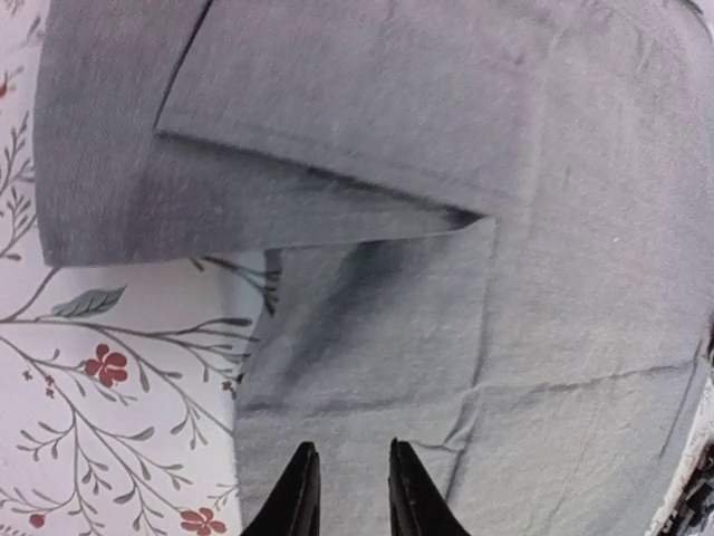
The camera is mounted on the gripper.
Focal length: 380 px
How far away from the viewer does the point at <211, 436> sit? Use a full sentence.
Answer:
The range from the camera to the point at <211, 436> is 12.1 cm.
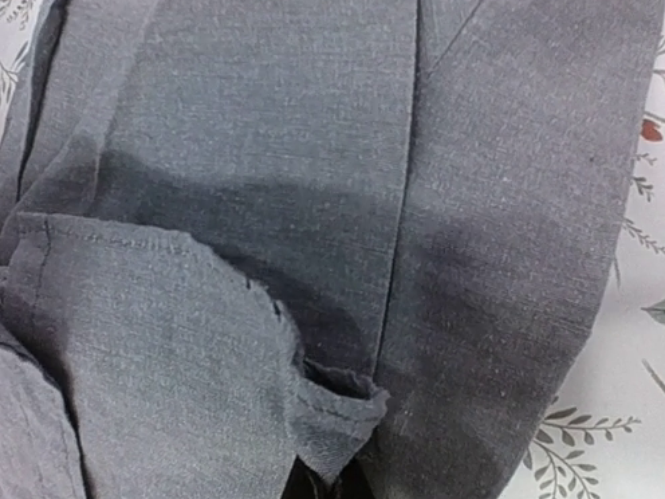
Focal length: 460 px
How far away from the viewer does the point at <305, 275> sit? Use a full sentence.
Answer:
The range from the camera to the point at <305, 275> is 11.8 cm.
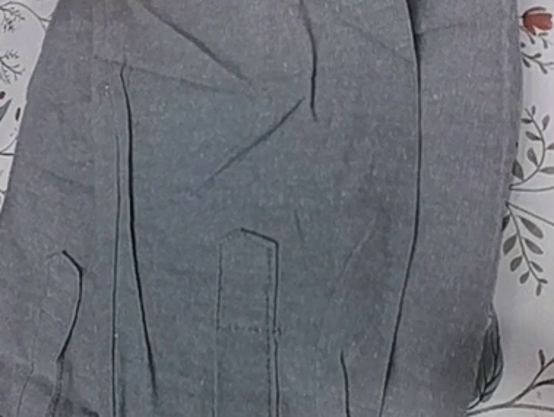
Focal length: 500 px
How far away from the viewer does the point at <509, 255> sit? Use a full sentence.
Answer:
The range from the camera to the point at <509, 255> is 14.8 cm.
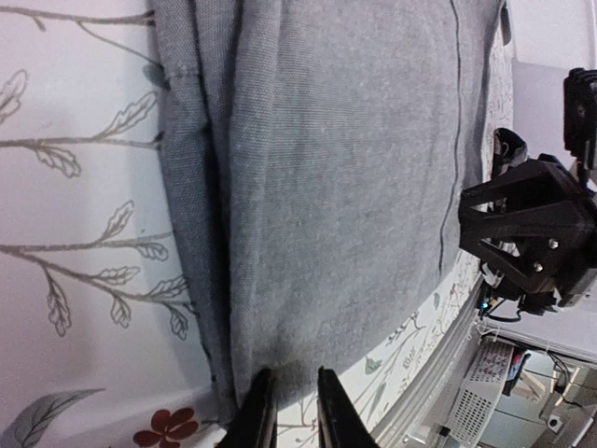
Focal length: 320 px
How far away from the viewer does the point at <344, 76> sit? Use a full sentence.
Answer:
The range from the camera to the point at <344, 76> is 8.6 cm.
